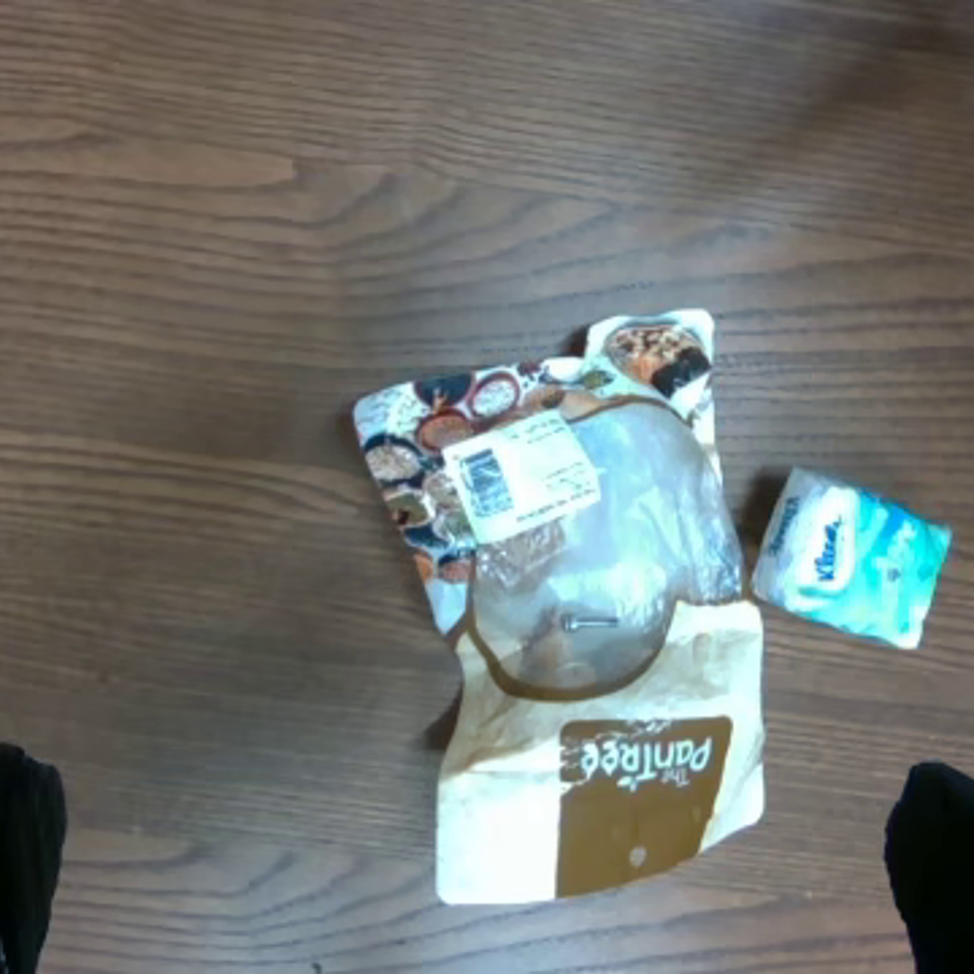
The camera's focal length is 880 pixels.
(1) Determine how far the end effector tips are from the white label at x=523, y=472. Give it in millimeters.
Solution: 226
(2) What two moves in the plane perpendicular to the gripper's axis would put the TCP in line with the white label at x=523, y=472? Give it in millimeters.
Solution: 19 to the right / 62 down
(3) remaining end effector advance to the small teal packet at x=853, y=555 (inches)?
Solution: 8.6
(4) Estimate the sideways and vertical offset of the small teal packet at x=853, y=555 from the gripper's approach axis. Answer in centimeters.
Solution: 14.6 to the right / 9.7 down
